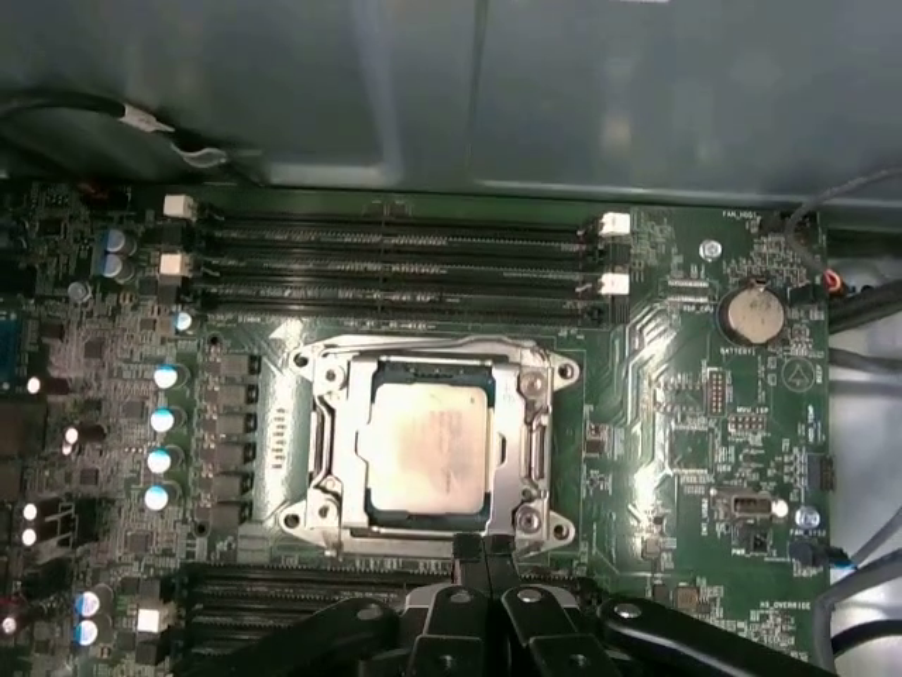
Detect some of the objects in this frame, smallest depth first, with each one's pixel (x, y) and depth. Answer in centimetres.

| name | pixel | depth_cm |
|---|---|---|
| black cable | [888, 567] | 16.2 |
| black cable | [190, 147] | 18.1 |
| silver cylindrical capacitor | [41, 509] | 18.4 |
| silver cylindrical capacitor | [97, 600] | 18.4 |
| silver cylindrical capacitor | [158, 497] | 18.6 |
| silver cylindrical capacitor | [159, 460] | 18.7 |
| silver cylindrical capacitor | [164, 419] | 18.8 |
| silver cylindrical capacitor | [88, 433] | 18.9 |
| silver computer processor | [416, 443] | 18.9 |
| black cable | [799, 248] | 18.9 |
| silver cylindrical capacitor | [165, 375] | 18.9 |
| silver cylindrical capacitor | [114, 267] | 19.2 |
| silver cylindrical capacitor | [117, 241] | 19.3 |
| black cable | [846, 641] | 19.8 |
| green computer motherboard | [152, 339] | 19.9 |
| black memory slot | [496, 310] | 20.0 |
| black memory slot | [245, 222] | 20.0 |
| black memory slot | [451, 253] | 20.1 |
| black cable | [863, 308] | 21.1 |
| black cable | [839, 357] | 21.2 |

